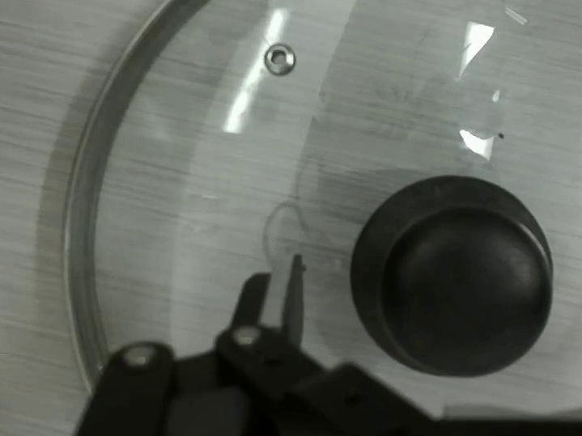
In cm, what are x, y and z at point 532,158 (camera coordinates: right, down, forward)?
(8.6, -2.1, 20.4)

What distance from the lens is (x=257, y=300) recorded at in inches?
5.35

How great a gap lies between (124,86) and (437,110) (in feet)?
0.361

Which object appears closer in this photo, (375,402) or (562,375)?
(375,402)

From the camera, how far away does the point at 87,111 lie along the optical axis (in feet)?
0.722

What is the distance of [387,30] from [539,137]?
6.6 cm

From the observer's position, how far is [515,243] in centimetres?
15.9

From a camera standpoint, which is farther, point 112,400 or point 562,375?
point 562,375

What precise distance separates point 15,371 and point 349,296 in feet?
0.412

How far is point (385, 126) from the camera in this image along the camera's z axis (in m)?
0.208

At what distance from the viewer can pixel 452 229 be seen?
16.2 cm

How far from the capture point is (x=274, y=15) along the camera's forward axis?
0.209 m

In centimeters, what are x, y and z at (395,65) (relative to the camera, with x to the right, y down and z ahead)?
(3.7, -5.4, 20.6)

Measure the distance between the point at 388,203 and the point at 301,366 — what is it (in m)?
0.090

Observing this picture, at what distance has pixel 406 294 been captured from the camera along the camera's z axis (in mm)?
164

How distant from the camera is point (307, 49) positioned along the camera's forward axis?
20.8cm

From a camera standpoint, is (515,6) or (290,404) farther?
(515,6)

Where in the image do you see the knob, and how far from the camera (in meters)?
(454,276), 0.160 meters
